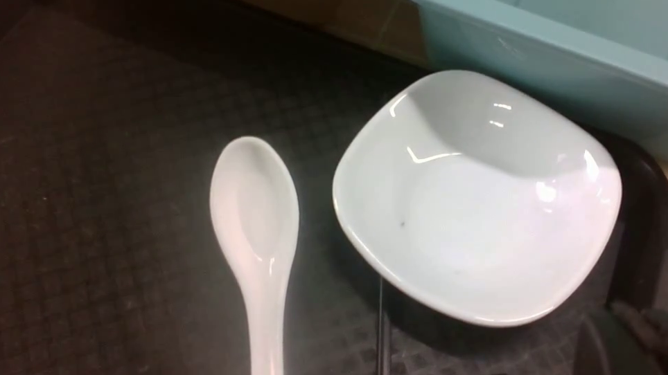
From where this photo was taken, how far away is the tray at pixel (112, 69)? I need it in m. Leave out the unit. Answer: 0.364
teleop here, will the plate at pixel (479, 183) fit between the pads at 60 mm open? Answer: no
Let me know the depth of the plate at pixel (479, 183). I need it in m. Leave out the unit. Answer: 0.340
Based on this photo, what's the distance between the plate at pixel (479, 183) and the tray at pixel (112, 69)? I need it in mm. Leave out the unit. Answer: 220
